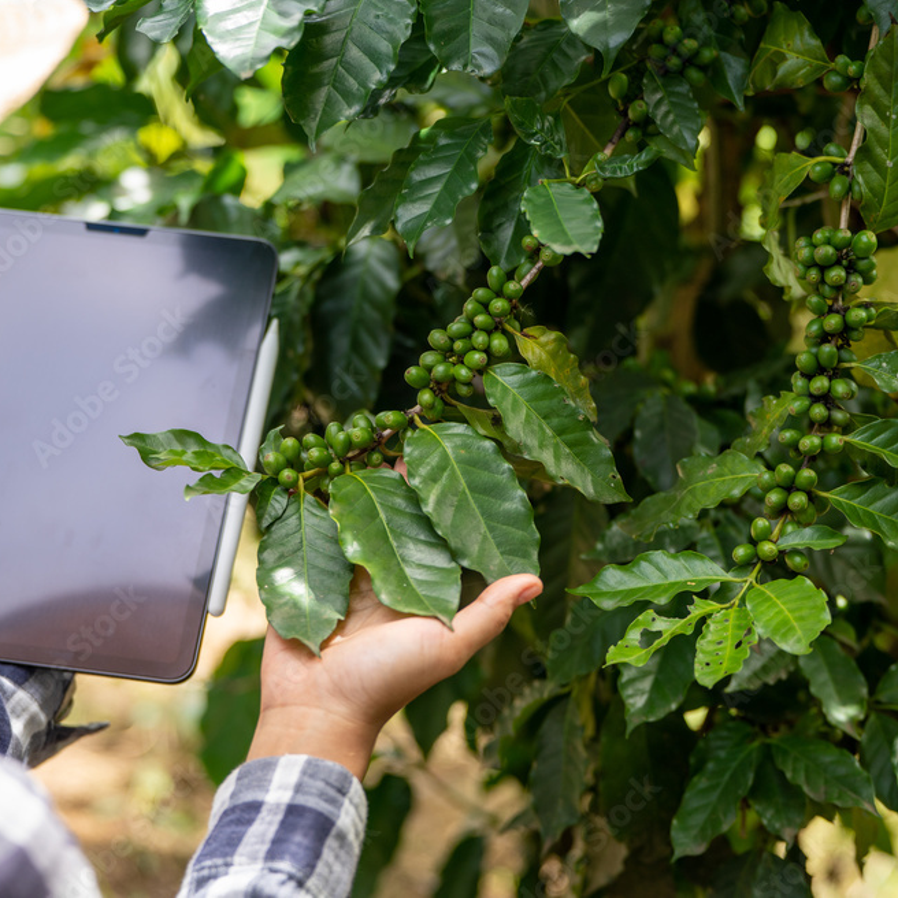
(1) Say the depth of the tablet.
Solution: 78.3 centimeters from the camera.
